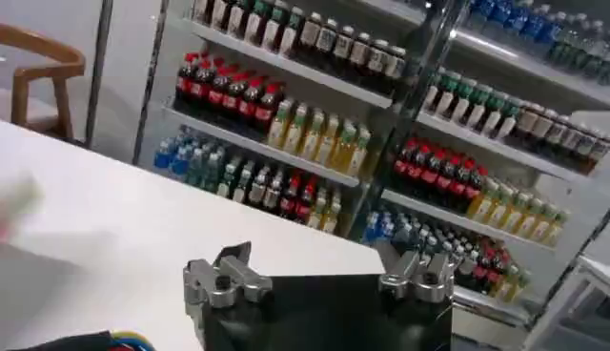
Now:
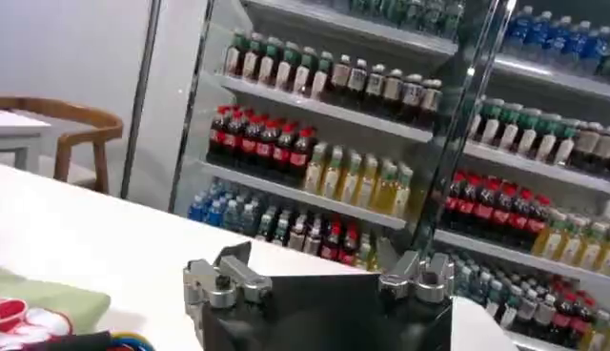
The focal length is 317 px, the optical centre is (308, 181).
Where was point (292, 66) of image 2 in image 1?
[262, 19]
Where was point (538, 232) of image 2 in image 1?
[472, 198]
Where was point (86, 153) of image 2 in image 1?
[45, 88]
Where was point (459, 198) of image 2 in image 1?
[410, 163]
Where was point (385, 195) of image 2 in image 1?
[343, 155]
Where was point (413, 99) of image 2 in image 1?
[377, 65]
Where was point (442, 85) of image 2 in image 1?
[406, 54]
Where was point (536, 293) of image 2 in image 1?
[463, 249]
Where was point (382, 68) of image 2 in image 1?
[351, 30]
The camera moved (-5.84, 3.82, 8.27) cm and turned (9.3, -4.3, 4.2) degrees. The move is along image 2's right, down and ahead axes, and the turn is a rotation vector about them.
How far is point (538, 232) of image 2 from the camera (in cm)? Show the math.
Same point in image 1: (472, 198)
Lens distortion: small
Corrected for the turn = (472, 198) rotated by (-9.3, 4.3, -4.2) degrees = (510, 239)
Shift in x = 510 - 538 = -28 px
Pixels from centre = 510 - 308 = 202 px
Depth = (focal length × move right - pixels from centre × move ahead) / shift = (317 × (-5.84) - 202 × 8.27) / (-28) = (-1851.28 - 1670.54) / (-28) = -3521.82 / (-28) = 125.8 cm
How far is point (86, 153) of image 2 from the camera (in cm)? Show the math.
Same point in image 1: (45, 88)
Lens distortion: small
Corrected for the turn = (45, 88) rotated by (-9.3, 4.3, -4.2) degrees = (86, 162)
Shift in y = 162 - 153 = 9 px, too small to triangulate
Depth by eye ≈ 197.2 cm
